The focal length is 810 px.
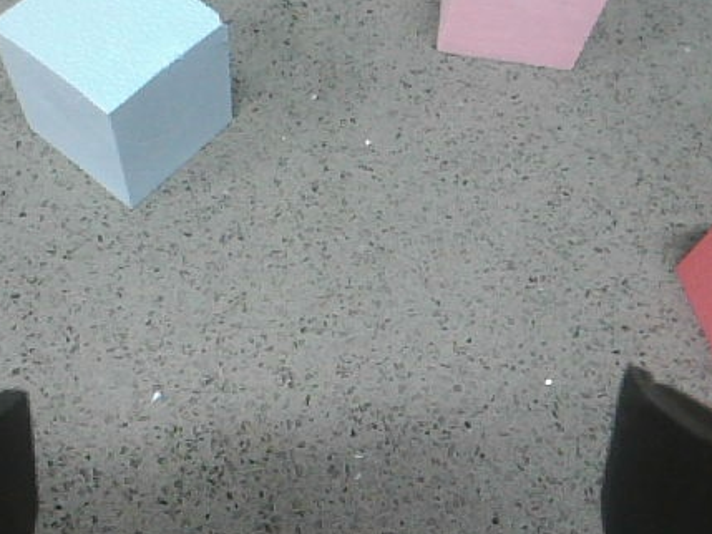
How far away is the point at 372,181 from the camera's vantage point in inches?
13.29

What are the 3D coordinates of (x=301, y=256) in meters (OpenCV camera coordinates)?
(-0.022, -0.004, 0.318)

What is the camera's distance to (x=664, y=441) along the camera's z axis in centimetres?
9.0

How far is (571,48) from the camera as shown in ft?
1.187

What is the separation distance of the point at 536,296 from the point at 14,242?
0.203m

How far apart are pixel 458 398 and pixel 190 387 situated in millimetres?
97

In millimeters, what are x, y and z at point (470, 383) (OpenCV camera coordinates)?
(42, 43, 300)

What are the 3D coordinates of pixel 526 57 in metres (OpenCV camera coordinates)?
(0.077, -0.095, 0.370)

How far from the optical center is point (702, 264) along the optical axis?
31.2 cm

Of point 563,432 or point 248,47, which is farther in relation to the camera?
point 248,47

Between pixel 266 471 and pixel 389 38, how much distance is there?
20.5cm

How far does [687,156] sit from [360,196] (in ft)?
0.472

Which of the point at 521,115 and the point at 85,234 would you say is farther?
the point at 521,115

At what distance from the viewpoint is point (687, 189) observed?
35.0 centimetres

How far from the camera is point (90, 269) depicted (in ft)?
1.007

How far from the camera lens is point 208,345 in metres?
0.297

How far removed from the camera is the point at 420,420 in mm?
292

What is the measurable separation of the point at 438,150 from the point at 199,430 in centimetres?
15.4

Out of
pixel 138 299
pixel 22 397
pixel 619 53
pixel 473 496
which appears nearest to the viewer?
pixel 22 397

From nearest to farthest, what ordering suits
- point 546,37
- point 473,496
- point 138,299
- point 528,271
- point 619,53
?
1. point 473,496
2. point 138,299
3. point 528,271
4. point 546,37
5. point 619,53

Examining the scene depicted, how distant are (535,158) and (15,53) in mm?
210

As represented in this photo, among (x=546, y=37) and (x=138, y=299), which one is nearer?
(x=138, y=299)

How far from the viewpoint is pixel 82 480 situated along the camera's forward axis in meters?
0.271
